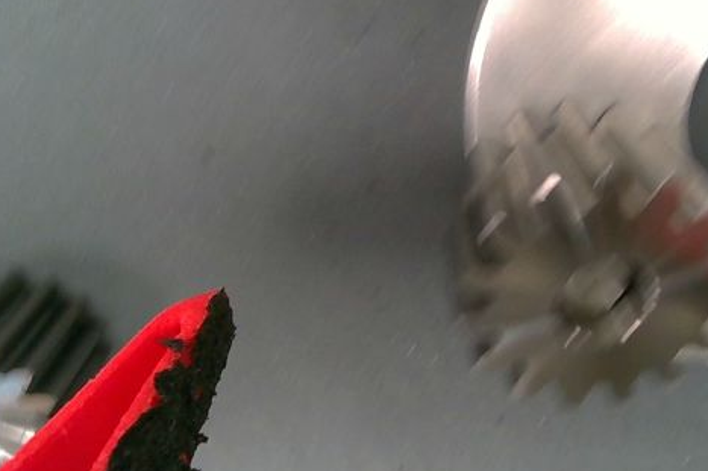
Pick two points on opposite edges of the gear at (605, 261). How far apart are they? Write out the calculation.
Physical size ≈ 5.5 cm
Edge pixels: (599, 380), (614, 110)
Apparent size = √((614 − 599)² + (380 − 110)²) = 270 px
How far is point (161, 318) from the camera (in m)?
0.083
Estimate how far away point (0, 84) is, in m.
0.118
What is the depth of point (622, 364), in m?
0.107
